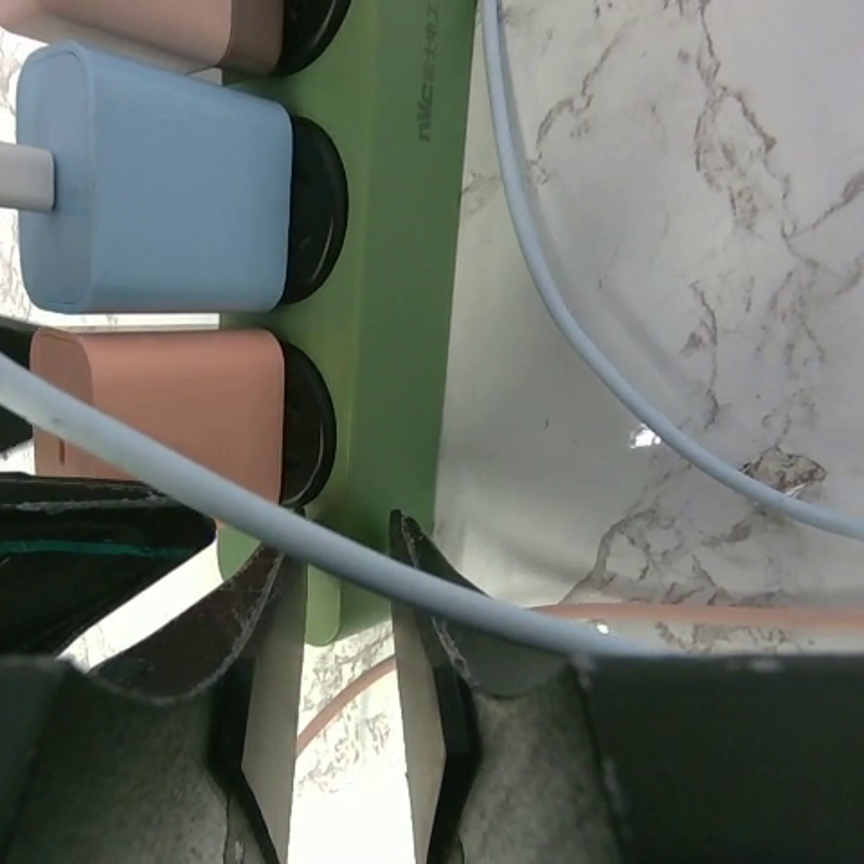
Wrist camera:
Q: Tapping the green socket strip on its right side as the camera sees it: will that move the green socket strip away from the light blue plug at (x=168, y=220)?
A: no
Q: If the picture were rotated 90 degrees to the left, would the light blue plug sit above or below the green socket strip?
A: below
